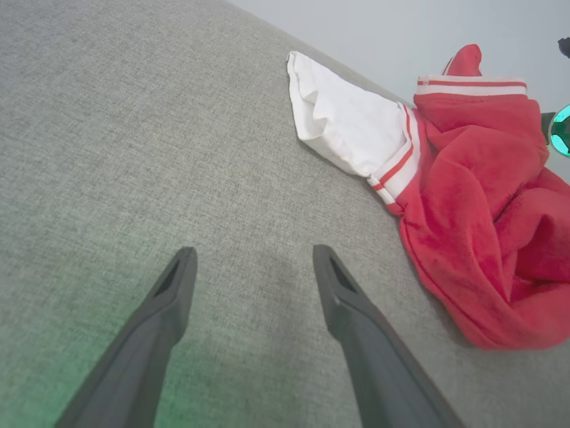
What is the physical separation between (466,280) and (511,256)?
33 millimetres

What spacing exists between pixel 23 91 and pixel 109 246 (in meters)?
0.090

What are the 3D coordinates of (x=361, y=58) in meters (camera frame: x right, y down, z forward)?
(0.132, -0.273, 0.513)

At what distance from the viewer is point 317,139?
17.3cm

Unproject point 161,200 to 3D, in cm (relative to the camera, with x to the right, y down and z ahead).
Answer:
(-5.4, -0.6, 12.2)

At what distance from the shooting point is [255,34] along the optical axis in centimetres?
25.3

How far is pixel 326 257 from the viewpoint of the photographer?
96 millimetres

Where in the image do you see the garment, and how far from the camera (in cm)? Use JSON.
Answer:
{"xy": [480, 232], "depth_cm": 14.7}

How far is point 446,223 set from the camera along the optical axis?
0.158 m

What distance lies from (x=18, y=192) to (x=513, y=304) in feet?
0.752

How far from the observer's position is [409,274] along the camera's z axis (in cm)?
16.1

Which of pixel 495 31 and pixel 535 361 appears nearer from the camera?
pixel 535 361

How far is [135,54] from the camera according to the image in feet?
0.542

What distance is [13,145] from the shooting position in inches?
4.16

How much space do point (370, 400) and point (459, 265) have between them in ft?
0.347

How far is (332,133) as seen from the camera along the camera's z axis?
17.2cm

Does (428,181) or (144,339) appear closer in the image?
(144,339)

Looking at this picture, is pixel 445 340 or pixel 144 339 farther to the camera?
pixel 445 340
